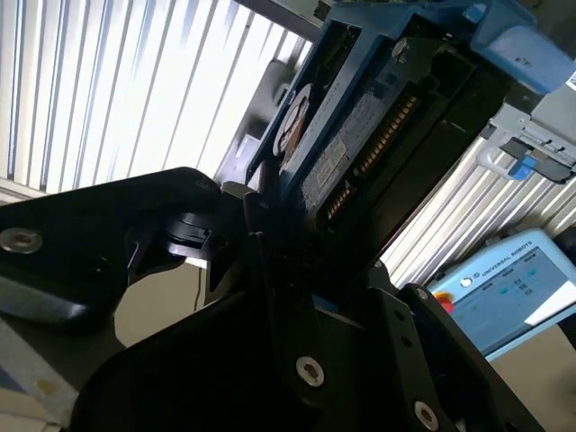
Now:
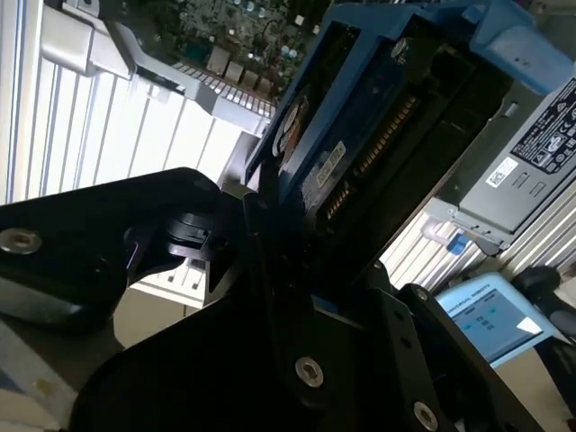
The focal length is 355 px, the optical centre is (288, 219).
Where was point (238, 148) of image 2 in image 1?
[265, 81]
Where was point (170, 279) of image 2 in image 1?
hidden
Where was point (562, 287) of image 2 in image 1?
out of view
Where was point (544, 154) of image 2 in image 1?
out of view
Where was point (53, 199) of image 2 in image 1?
on the gripper
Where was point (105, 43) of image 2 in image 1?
out of view
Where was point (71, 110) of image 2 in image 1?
[81, 35]
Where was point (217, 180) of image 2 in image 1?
[240, 120]
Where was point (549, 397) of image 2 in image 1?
[560, 389]
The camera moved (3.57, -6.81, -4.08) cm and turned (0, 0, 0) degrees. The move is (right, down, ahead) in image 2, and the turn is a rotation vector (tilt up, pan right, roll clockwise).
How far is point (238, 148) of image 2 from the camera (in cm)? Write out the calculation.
Same point in image 1: (265, 81)
Lens distortion: small
Without the rotation = (265, 81) rotated by (0, 0, 0) degrees = (265, 81)
Shift in y = 81 - 148 = -67 px
Pixels from centre = 81 - 219 = -138 px
Depth = (focal length × move down - pixels from centre × move ahead) / shift = (355 × (-6.81) - (-138) × (-4.08)) / (-67) = (-2417.55 - 563.04) / (-67) = -2980.59 / (-67) = 44.5 cm
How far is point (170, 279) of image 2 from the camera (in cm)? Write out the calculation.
Same point in image 1: hidden, so can't triangulate
Depth by eye ≈ 56.4 cm
